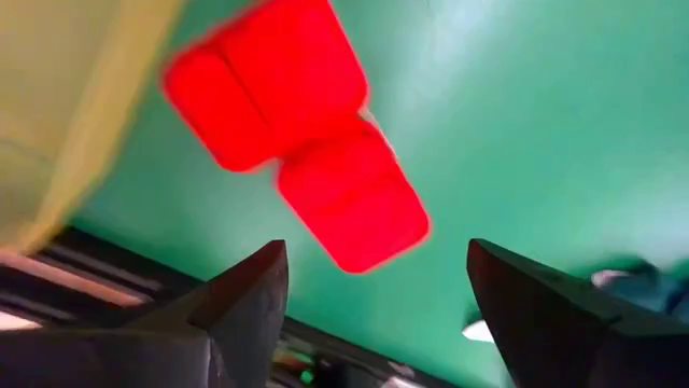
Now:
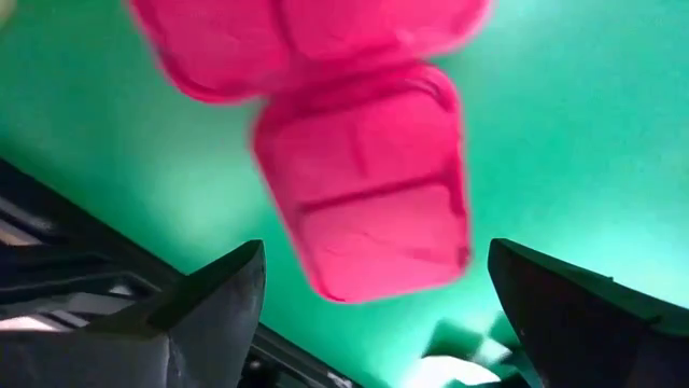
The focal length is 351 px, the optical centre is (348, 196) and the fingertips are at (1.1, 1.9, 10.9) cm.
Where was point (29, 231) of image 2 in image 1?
[146, 291]
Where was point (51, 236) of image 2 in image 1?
[159, 291]
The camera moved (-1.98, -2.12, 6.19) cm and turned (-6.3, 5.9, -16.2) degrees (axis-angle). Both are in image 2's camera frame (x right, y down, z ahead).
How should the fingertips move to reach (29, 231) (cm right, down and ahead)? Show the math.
Match in image 1: (146, 291)
Lens distortion: small
With the camera's turn undone = (146, 291) rotated by (6.3, -5.9, 16.2) degrees = (84, 188)
Parallax in x = 84 - 29 = 55 px
Pixels from centre = 84 - 348 = -264 px
Depth = (focal length * move right - pixels from centre * move ahead) / parallax = (351 * (-1.98) - (-264) * 6.19) / 55 = (-694.98 - (-1634.16)) / 55 = 939.18 / 55 = 17.1 cm
Right of the camera: about -15.8 cm
Down from the camera: about 1.7 cm
Offset = (right, down, depth) - fingertips = (-15.8, 1.7, 17.1) - (1.1, 1.9, 10.9) = (-16.9, -0.2, 6.2) cm
Between the fingers? no
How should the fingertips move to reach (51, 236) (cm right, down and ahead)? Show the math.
Match in image 1: (159, 291)
Lens distortion: small
With the camera's turn undone = (159, 291) rotated by (6.3, -5.9, 16.2) degrees = (98, 192)
Parallax in x = 98 - 51 = 47 px
Pixels from centre = 98 - 348 = -250 px
Depth = (focal length * move right - pixels from centre * move ahead) / parallax = (351 * (-1.98) - (-250) * 6.19) / 47 = (-694.98 - (-1547.5)) / 47 = 852.52 / 47 = 18.1 cm
Right of the camera: about -15.6 cm
Down from the camera: about 2.1 cm
Offset = (right, down, depth) - fingertips = (-15.6, 2.1, 18.1) - (1.1, 1.9, 10.9) = (-16.7, 0.2, 7.2) cm
Between the fingers? no
